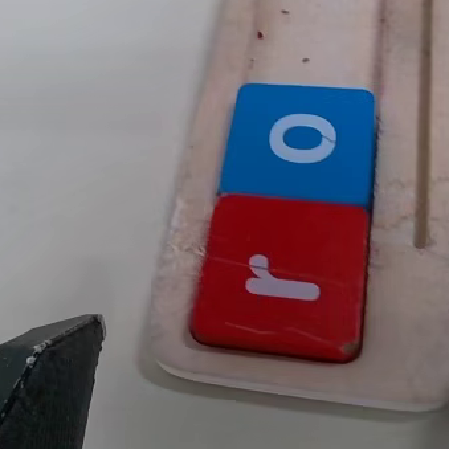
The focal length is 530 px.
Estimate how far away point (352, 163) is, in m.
0.11
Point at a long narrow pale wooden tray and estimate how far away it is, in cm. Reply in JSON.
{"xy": [384, 35], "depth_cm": 12.7}
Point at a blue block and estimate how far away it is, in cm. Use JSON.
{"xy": [302, 142], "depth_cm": 11.0}
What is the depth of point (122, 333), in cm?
11.0
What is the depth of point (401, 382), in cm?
9.3
